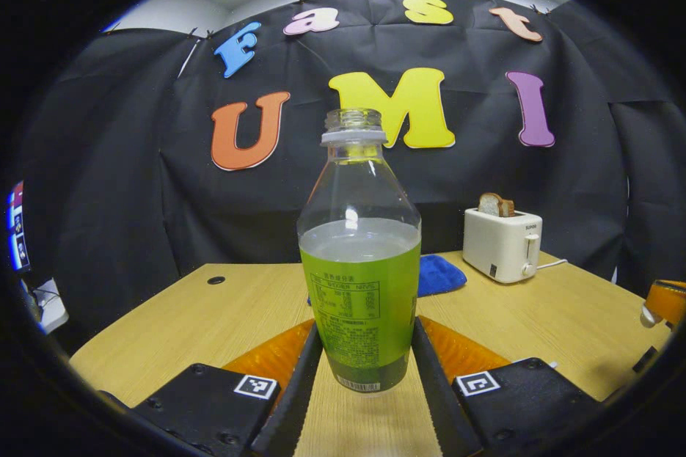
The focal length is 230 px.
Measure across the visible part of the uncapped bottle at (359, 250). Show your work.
True span ~ 5.2 cm
Endpoints: (299, 250), (420, 250)
Span in pixels = 420 - 299 = 121 px
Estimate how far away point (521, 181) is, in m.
0.591
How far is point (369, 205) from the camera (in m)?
0.094
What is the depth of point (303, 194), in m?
0.621
